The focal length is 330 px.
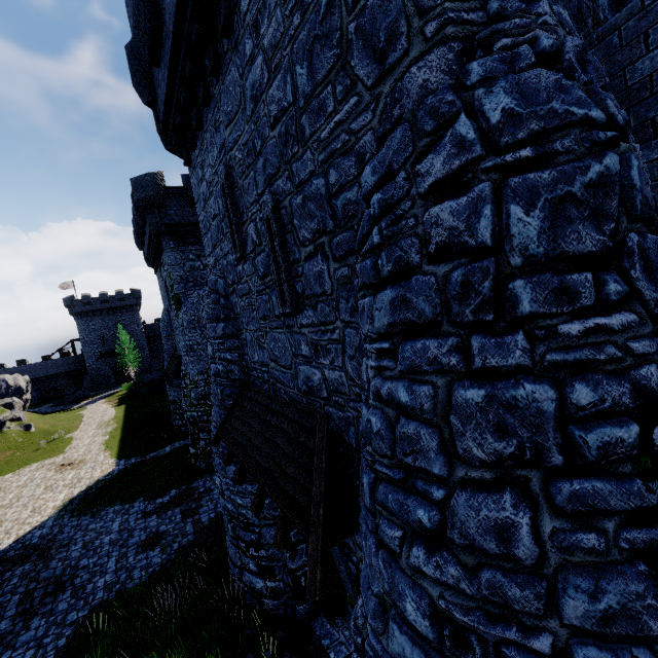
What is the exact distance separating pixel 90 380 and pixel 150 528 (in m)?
56.3

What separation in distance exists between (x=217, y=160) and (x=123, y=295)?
6375cm

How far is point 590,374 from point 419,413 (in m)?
1.21

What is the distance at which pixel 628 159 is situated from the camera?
6.98 ft

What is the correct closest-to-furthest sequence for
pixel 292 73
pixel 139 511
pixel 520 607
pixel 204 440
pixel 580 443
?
pixel 580 443, pixel 520 607, pixel 292 73, pixel 139 511, pixel 204 440

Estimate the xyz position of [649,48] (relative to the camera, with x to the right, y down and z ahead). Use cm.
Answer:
(290, -253, 297)

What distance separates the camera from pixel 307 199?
4.63 metres

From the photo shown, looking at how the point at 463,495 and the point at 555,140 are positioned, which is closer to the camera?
the point at 555,140

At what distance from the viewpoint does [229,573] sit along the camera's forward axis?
10.6m

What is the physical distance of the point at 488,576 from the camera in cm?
242

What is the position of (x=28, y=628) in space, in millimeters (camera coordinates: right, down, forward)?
(-9226, 9195, 10094)

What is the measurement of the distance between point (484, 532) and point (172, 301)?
22.5 m

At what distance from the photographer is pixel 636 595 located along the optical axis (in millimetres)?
2057

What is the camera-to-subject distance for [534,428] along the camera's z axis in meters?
2.23

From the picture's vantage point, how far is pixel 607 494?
2.12 metres

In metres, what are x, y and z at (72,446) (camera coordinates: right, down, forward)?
(-20.93, 9.61, 26.84)

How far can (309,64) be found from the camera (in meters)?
3.98

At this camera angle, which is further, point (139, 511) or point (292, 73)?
point (139, 511)

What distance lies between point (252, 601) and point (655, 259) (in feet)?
38.9

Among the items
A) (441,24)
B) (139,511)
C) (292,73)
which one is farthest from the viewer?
(139,511)

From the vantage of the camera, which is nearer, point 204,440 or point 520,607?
point 520,607

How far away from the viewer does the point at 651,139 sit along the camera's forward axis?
121 inches

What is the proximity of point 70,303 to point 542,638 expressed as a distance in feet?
236
